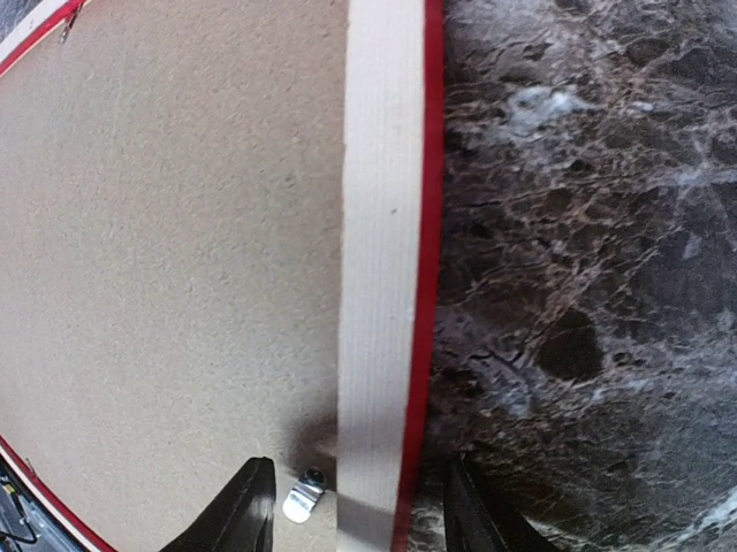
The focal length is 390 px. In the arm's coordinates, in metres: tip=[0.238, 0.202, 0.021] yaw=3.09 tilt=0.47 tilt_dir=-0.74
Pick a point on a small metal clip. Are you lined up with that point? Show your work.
Small metal clip: at (305, 493)
Spot straight below the gripper: (364, 468)
Gap right in the image ≈ -0.019 m
Gap up in the image ≈ -0.014 m
Image right, in the arm's axes = (cos(yaw), sin(yaw)) = (cos(3.09), sin(3.09)) = (-0.999, 0.052)
Image up, in the arm's axes = (-sin(yaw), cos(yaw)) = (-0.052, -0.999)
Move = gap right * image right + gap up * image up = -0.019 * (-0.999, 0.052) + (-0.014) * (-0.052, -0.999) = (0.020, 0.013) m
Goal = tip + move = (0.238, 0.202) + (0.020, 0.013) = (0.258, 0.215) m
Length of the move = sqrt(0.020^2 + 0.013^2) = 0.024 m
Lined up (within 0.02 m)? 0.024 >= 0.02, so no
